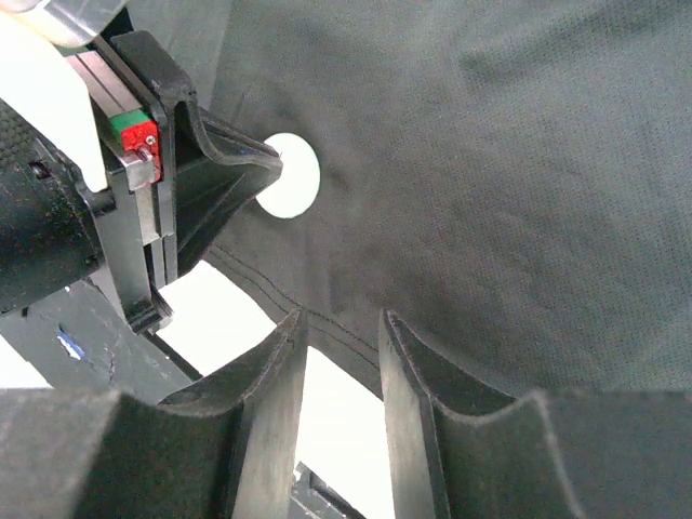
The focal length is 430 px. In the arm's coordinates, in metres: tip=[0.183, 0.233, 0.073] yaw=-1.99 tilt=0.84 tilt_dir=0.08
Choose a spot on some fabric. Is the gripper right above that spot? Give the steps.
Fabric: pixel (501, 143)
Going straight down, the gripper lands at: (402, 288)
Offset right in the picture ~ 0.042 m
Offset up in the picture ~ 0.064 m
Picture right, in the arm's axes = (cos(yaw), sin(yaw)) = (cos(-1.99), sin(-1.99)) = (-0.407, -0.913)
Picture up, in the arm's axes = (-sin(yaw), cos(yaw)) = (0.913, -0.407)
Move = offset right * picture right + offset up * picture up = 0.042 * (-0.407, -0.913) + 0.064 * (0.913, -0.407) = (0.041, -0.064) m
Goal = tip + move = (0.183, 0.233) + (0.041, -0.064) = (0.224, 0.169) m
Length of the move = sqrt(0.041**2 + (-0.064)**2) = 0.076 m
Lined up (within 0.02 m)? 0.076 >= 0.02, so no
